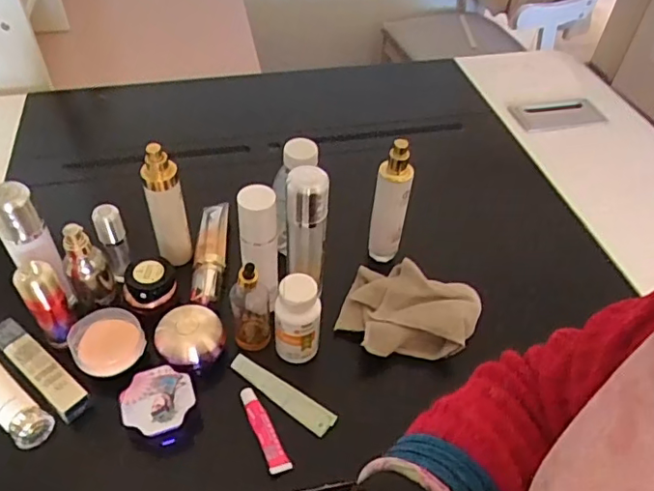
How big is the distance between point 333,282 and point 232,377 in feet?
1.663

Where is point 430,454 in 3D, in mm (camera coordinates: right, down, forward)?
(55, 112, 295)

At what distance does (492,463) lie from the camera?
0.977 feet

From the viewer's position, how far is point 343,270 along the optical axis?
1.107 metres

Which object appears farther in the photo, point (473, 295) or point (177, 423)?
point (473, 295)

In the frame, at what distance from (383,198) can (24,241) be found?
1.354ft

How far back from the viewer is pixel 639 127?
3.444ft

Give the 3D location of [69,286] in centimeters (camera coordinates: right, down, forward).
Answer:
(-30.5, 4.9, 63.7)

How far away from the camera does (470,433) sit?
30.6 centimetres

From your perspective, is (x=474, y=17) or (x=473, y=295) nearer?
(x=473, y=295)

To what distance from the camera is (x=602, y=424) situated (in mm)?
239

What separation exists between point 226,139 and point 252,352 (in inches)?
18.64

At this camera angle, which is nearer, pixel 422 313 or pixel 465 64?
pixel 422 313

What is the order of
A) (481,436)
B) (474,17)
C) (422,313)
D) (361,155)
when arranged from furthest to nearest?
(474,17) → (361,155) → (422,313) → (481,436)

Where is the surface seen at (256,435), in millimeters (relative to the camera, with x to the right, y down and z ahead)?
(-74, 198, 568)

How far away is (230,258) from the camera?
73.0cm

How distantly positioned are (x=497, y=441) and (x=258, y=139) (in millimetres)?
708

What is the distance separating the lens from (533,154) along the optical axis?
40.61 inches

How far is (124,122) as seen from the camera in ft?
3.318

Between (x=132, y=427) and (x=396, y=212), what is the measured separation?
39.2cm

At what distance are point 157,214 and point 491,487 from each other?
1.670 feet

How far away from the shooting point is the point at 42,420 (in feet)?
1.784

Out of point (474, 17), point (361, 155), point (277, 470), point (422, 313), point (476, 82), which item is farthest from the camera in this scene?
point (474, 17)
